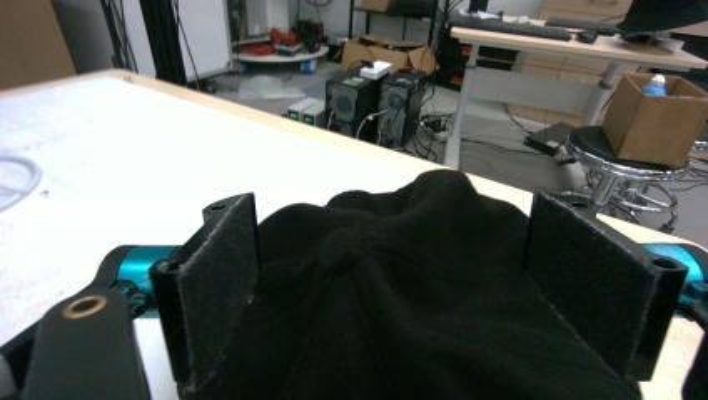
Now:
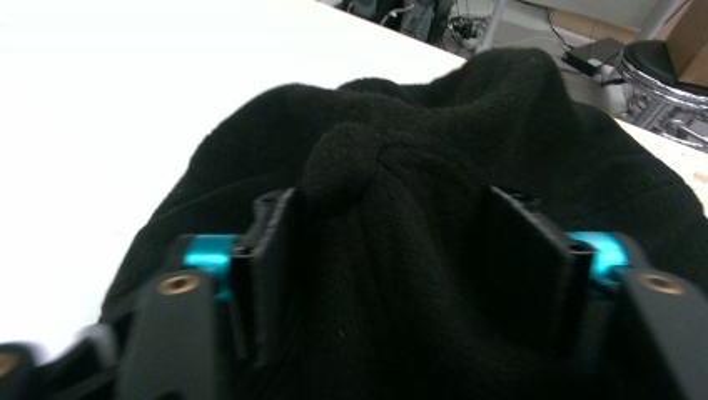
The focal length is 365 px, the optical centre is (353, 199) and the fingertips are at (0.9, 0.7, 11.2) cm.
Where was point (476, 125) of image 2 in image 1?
[412, 225]
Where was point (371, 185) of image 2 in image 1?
[357, 260]
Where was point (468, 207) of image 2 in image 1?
[411, 268]
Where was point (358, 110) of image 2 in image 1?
[346, 220]
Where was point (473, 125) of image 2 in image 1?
[410, 225]
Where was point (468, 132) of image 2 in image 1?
[407, 229]
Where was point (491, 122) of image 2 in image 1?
[420, 222]
